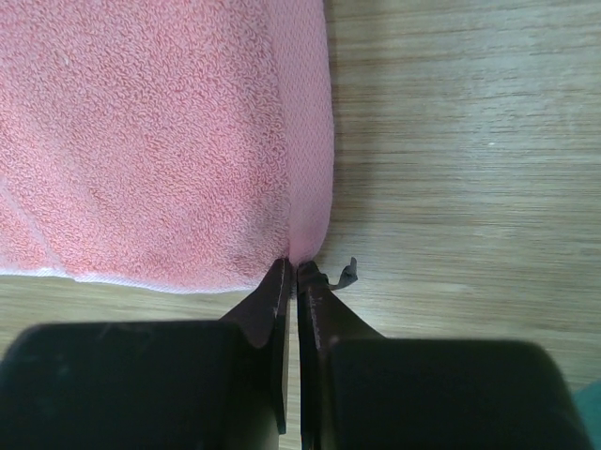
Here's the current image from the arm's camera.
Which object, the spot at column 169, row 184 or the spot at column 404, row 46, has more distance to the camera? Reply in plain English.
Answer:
The spot at column 169, row 184, I'd say.
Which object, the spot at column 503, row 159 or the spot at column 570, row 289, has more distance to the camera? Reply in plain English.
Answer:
The spot at column 570, row 289, I'd say.
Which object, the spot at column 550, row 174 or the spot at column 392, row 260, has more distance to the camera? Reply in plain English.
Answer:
The spot at column 392, row 260, I'd say.
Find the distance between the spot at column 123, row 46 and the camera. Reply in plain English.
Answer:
The depth is 107 mm.
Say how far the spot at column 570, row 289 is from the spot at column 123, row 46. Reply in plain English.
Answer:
Around 170 mm, point to point.
